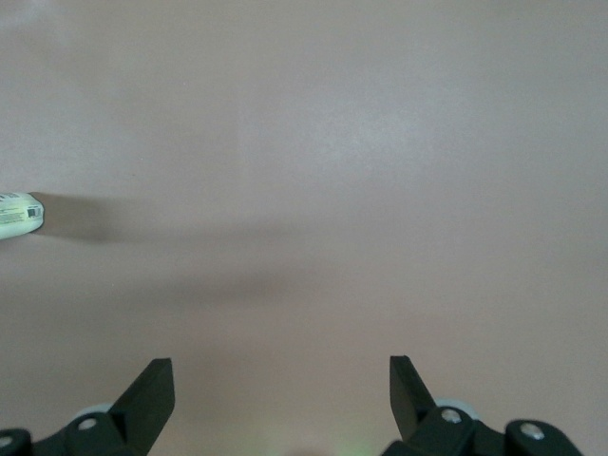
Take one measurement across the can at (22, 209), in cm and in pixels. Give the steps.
Physical size: about 7.0 cm
Endpoints: (22, 193), (22, 234)
Size in pixels = 234 - 193 = 41 px
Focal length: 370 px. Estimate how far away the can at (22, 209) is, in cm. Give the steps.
Distance = focal length * physical size / size in pixels = 370 * 7.0 / 41 = 63.2 cm
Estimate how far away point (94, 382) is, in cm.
70.3
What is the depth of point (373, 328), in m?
0.677
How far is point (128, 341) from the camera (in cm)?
68.9
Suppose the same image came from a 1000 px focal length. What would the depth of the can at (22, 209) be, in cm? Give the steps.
Distance = focal length * physical size / size in pixels = 1000 * 7.0 / 41 = 170.7 cm
